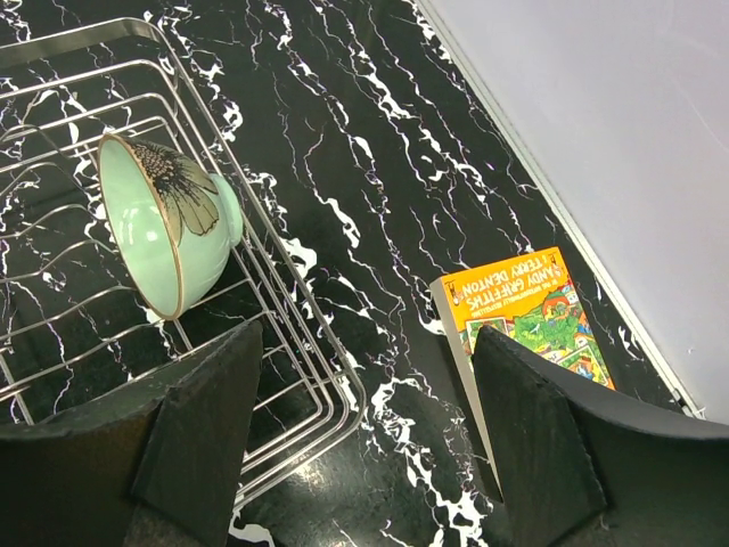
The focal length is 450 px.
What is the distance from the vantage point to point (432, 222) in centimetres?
43.0

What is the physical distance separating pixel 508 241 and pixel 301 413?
25.6cm

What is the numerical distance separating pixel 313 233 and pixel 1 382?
0.26 metres

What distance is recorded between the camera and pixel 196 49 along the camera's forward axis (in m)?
0.43

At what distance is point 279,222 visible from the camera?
1.298 feet

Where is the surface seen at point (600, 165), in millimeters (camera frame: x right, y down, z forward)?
(240, -117, 459)

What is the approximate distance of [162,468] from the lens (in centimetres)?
8.0

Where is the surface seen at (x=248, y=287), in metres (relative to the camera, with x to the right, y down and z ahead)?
(-0.101, 0.008, 0.374)

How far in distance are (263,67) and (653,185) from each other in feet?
1.29

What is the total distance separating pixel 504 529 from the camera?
14.43 inches

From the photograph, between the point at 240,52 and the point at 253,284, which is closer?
the point at 253,284

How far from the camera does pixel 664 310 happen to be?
0.47 metres

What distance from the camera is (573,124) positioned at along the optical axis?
0.47 m

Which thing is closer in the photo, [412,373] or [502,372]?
[502,372]

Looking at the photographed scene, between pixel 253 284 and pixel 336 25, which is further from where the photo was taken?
pixel 336 25

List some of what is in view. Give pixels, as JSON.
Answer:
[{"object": "mint-green bowl", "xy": [160, 222]}]

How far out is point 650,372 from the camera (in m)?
0.44

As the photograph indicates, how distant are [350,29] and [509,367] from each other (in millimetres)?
466
